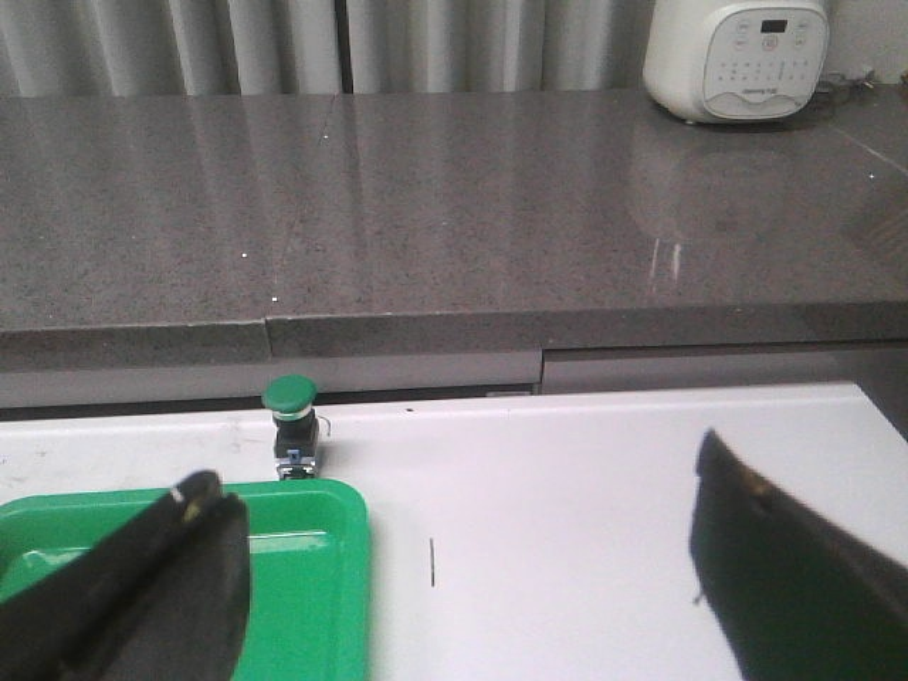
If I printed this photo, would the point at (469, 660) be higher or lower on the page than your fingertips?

lower

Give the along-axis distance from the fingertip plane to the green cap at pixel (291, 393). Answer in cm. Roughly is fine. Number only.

36

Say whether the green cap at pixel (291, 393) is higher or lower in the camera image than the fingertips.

higher

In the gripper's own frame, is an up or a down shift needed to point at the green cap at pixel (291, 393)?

down

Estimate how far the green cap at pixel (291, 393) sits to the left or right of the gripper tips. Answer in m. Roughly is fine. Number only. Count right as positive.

-0.12

